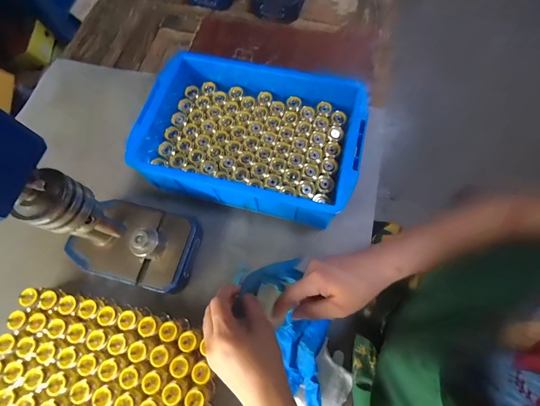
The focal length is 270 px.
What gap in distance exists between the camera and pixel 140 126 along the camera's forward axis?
43.2 cm

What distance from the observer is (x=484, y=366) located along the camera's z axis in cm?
19.3

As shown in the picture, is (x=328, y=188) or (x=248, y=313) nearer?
(x=248, y=313)

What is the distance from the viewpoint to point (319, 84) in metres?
0.453

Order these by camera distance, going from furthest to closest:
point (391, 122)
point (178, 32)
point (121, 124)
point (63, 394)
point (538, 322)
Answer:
point (391, 122)
point (178, 32)
point (121, 124)
point (63, 394)
point (538, 322)

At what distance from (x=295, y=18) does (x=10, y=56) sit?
1.263 meters

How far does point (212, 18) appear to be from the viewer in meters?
0.659

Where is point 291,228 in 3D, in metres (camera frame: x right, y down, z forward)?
(0.039, 0.044, 0.470)

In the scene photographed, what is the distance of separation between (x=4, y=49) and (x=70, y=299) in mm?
1326

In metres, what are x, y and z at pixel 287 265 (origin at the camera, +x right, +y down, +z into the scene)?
(0.027, 0.099, 0.423)

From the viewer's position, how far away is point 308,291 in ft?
0.984

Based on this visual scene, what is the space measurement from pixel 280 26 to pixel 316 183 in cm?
47.7

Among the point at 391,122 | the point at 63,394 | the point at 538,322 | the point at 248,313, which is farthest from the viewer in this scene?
the point at 391,122

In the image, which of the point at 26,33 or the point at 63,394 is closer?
the point at 63,394

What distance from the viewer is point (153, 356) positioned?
0.364 m

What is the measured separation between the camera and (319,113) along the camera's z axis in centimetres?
47.8

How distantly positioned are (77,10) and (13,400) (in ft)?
4.926

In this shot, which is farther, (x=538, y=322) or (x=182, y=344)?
(x=182, y=344)

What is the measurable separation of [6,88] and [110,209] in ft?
3.073

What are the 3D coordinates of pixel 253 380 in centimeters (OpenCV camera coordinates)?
(-1.5, 17.0, 25.4)

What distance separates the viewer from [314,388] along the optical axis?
36.4 cm

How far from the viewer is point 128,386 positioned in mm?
359

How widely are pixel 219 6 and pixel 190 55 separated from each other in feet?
1.093
